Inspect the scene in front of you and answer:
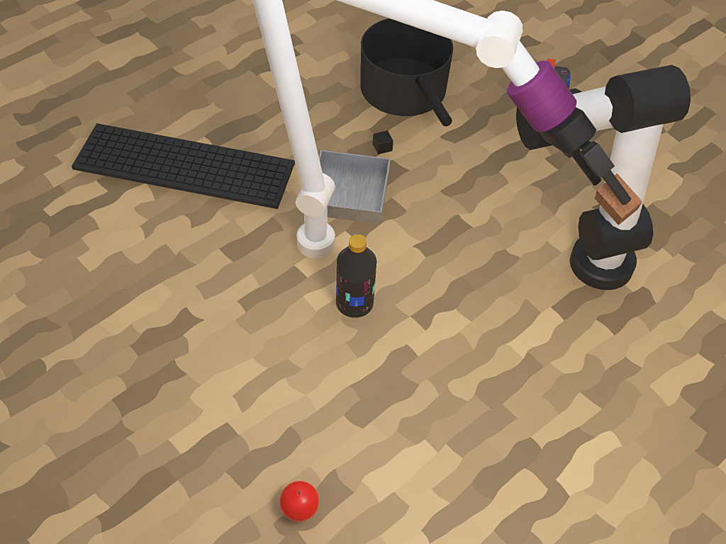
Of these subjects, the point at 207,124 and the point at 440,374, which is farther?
the point at 207,124

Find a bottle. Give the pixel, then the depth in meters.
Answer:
(356, 278), 1.565 meters

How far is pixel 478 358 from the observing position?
1.615 m

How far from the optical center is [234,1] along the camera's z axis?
7.264 feet

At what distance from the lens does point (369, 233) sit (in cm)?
178.2

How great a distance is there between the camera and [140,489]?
1.444m

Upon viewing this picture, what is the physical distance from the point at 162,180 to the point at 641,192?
92.6 centimetres

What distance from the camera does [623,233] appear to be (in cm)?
162.2

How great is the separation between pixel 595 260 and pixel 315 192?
54.1 cm

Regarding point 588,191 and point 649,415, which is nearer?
point 649,415

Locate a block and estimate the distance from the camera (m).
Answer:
[615,203], 1.387 m

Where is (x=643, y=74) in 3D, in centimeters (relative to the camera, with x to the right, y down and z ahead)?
(44.5, -31.5, 144.2)

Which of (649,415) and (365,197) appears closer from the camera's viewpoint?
(649,415)

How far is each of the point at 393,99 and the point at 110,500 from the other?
1012 millimetres

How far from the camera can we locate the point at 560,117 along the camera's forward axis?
1324 millimetres

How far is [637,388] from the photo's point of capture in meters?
1.589

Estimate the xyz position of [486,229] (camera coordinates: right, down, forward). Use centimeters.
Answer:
(24.5, -8.4, 179.9)

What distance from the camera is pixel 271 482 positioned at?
145.8 cm

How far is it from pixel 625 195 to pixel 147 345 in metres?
0.849
